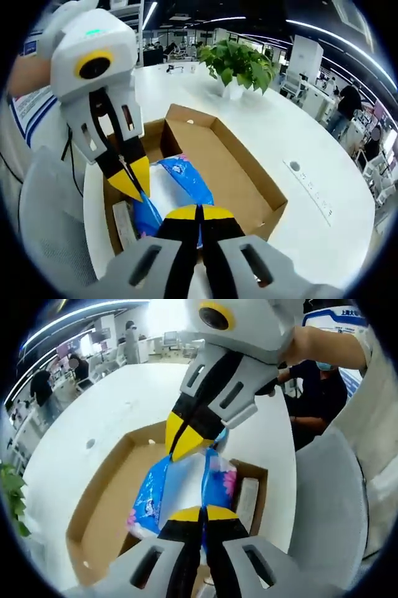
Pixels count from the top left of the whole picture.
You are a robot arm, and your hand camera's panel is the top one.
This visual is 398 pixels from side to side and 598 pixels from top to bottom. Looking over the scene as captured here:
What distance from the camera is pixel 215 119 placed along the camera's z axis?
381 millimetres

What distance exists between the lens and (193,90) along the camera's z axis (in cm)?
66.6

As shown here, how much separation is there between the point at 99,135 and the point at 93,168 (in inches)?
11.42

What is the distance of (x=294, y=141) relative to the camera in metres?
0.422

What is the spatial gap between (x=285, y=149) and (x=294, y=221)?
0.247 m

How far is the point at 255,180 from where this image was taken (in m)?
0.274

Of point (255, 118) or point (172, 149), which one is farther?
point (255, 118)

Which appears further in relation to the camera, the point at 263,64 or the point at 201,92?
the point at 201,92

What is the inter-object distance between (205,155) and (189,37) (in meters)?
6.970

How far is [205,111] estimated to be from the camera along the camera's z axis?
1.667 feet

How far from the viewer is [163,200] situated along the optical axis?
13.4 centimetres

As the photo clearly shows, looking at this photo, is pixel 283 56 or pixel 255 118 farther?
pixel 283 56

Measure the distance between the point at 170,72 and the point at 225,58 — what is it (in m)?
0.669

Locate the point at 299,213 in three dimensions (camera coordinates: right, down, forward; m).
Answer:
(0.250, 0.165, 0.224)

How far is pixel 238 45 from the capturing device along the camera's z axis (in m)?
0.395

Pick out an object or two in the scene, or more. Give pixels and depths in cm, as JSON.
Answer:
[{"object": "soft packet", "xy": [180, 177], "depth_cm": 14.9}, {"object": "plant", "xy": [239, 62], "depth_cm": 44.1}, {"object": "table", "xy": [310, 143], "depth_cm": 42.2}, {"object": "open box", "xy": [248, 187], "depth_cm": 25.6}]

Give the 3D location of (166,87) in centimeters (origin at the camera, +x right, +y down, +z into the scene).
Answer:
(-19.3, -35.7, 70.2)

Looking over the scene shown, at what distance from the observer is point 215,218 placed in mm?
80
